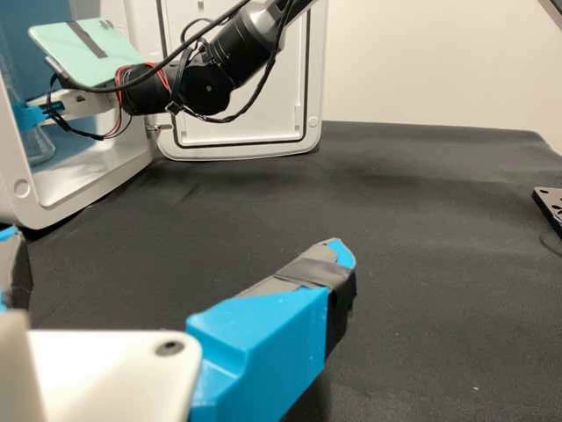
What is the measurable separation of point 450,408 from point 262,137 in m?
0.482

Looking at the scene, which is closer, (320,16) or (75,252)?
(75,252)

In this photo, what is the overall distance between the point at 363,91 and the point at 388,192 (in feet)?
1.115

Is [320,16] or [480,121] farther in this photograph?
[480,121]

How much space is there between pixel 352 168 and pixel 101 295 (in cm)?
39.7

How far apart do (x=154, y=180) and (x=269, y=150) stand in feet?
0.624

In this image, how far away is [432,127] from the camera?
0.788m

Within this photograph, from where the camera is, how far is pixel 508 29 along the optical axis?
695mm

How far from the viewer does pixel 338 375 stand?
264 mm

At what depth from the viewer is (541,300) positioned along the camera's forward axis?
33.2 cm

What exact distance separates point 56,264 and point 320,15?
1.550ft

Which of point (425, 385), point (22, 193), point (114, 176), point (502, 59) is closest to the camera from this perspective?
point (425, 385)

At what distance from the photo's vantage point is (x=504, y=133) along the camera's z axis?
0.751 meters

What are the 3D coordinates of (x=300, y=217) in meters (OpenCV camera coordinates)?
(0.026, 0.006, 0.460)

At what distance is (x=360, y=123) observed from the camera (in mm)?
822

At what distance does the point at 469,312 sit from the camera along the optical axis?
319mm

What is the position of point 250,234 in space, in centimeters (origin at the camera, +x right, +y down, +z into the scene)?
(-3.1, 2.4, 42.7)

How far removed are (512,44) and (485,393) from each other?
673 mm

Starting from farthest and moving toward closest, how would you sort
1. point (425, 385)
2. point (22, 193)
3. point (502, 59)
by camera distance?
point (502, 59)
point (22, 193)
point (425, 385)

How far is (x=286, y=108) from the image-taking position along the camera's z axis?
2.061 feet

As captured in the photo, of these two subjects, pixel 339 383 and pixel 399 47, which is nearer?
pixel 339 383

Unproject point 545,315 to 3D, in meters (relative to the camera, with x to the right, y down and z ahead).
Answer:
(0.212, 0.082, 0.317)

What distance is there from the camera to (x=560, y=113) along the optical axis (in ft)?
2.461
